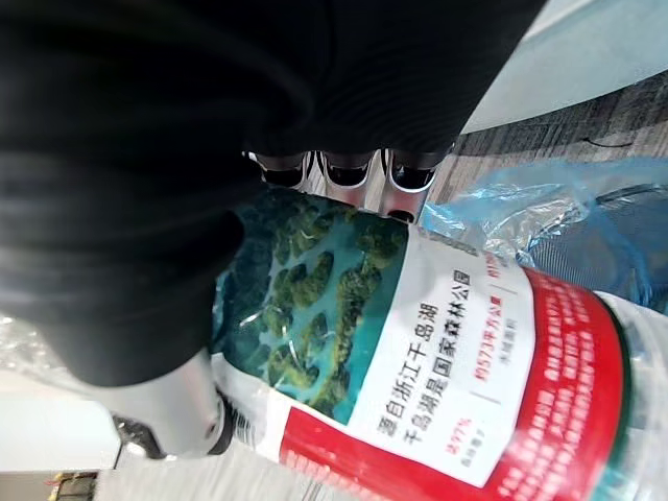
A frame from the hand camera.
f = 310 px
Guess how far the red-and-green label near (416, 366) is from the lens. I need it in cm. 7.4 cm.
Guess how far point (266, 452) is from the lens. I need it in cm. 8.5 cm.
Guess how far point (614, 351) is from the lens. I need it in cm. 7.7 cm.
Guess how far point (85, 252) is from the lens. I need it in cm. 4.5 cm.
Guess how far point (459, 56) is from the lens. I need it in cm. 5.4 cm.
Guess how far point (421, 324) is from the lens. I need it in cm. 7.8 cm.
